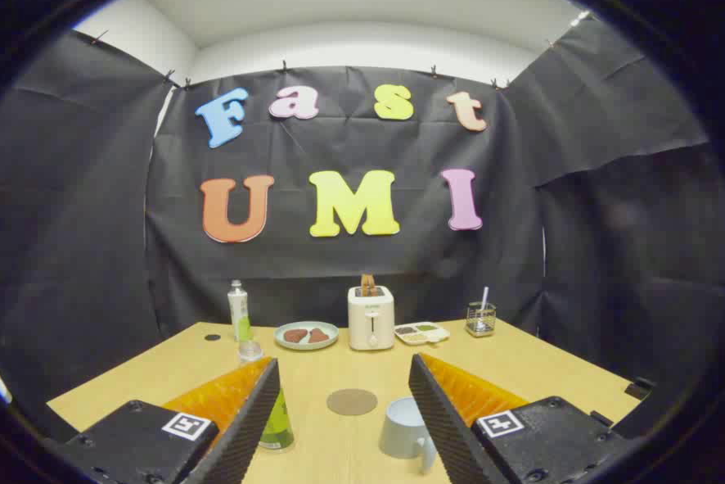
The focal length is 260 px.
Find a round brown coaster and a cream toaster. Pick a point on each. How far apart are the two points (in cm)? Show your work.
Round brown coaster: pixel (352, 401), depth ~ 41.8 cm
Cream toaster: pixel (371, 318), depth ~ 66.6 cm
Difference in the image plane ~ 13.5 cm
Depth difference = 66.6 - 41.8 = 24.8 cm
Total distance = sqrt(difference in the image plane**2 + depth difference**2) = sqrt(13.5**2 + 24.8**2) = 28.2 cm
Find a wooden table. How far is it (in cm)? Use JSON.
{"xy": [551, 365], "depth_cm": 40.1}
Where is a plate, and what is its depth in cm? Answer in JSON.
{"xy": [306, 335], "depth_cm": 78.2}
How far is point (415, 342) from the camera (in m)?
0.681
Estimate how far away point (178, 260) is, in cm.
90.7
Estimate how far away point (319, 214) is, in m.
0.998
